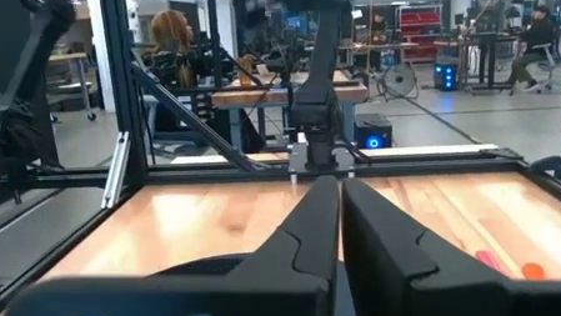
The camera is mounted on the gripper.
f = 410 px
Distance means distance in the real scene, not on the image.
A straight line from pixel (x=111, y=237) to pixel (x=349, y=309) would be 405 mm long.
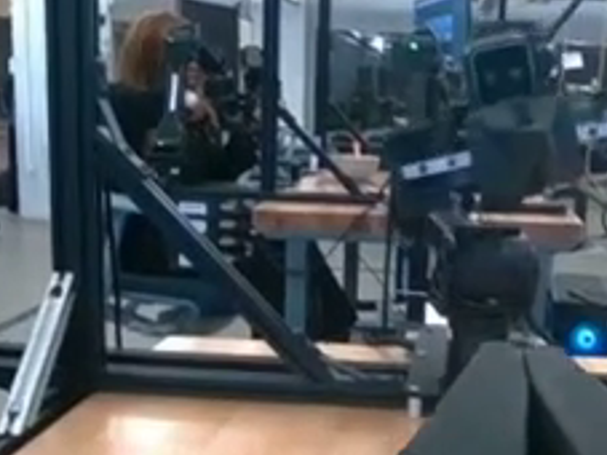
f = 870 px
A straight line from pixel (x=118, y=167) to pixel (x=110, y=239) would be 73 mm long.
